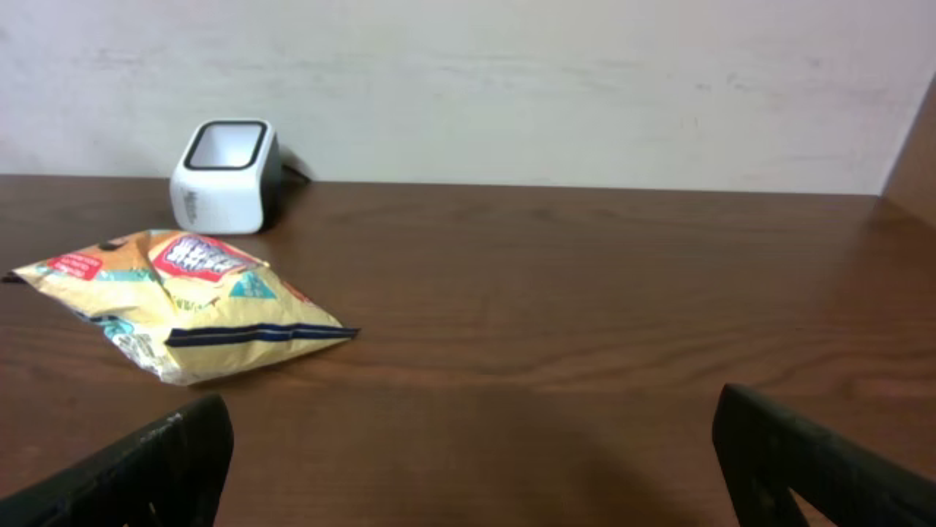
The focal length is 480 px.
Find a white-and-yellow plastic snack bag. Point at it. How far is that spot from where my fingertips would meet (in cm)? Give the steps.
Where the fingertips would meet: pixel (462, 436), depth ≈ 9.5 cm
White-and-yellow plastic snack bag: pixel (199, 314), depth ≈ 29.8 cm
Forward = object depth - fingertip depth = 29.8 - 9.5 = 20.3 cm
Right of the fingertips ≈ -16.7 cm
Down from the fingertips ≈ -0.2 cm
Straight-line distance = √(forward² + right² + down²) = √(20.3² + (-16.7)² + (-0.2)²) = 26.3 cm
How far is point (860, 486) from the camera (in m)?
0.062
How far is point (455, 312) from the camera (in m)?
0.392
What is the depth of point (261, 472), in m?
0.266
